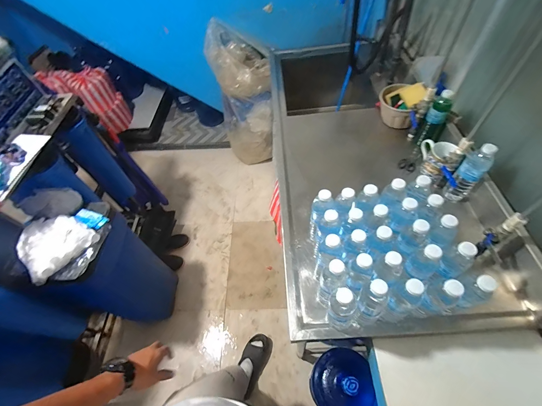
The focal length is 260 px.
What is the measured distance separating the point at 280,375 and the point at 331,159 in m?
1.11

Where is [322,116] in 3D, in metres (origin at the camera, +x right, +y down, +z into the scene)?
(0.239, -0.404, 1.231)

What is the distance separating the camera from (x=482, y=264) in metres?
0.76

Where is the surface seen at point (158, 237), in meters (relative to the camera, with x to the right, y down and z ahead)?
(-0.719, 0.219, 1.685)

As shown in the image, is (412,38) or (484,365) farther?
(412,38)

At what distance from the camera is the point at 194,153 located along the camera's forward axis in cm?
220.1

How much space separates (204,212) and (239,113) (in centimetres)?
72.5

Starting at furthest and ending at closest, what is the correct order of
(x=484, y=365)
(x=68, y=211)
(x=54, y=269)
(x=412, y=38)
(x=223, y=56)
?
(x=223, y=56)
(x=412, y=38)
(x=68, y=211)
(x=54, y=269)
(x=484, y=365)

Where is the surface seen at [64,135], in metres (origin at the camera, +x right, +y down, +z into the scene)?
(-0.792, -0.260, 1.009)

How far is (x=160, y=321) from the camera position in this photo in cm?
156.4

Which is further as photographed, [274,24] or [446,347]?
[274,24]

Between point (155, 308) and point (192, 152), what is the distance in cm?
123.9

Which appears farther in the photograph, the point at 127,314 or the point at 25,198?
the point at 127,314

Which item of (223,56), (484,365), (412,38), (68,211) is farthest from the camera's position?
(223,56)

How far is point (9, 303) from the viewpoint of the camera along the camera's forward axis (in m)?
0.91

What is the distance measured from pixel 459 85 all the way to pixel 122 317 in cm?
193.9

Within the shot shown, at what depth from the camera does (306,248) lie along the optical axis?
0.82 meters

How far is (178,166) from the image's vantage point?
213.1 cm

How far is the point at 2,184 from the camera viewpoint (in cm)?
80.1

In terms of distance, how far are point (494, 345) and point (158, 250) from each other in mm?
1638

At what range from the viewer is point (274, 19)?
147.3 cm

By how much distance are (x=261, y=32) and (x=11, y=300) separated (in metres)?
1.68

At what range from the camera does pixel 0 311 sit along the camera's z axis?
0.89 metres
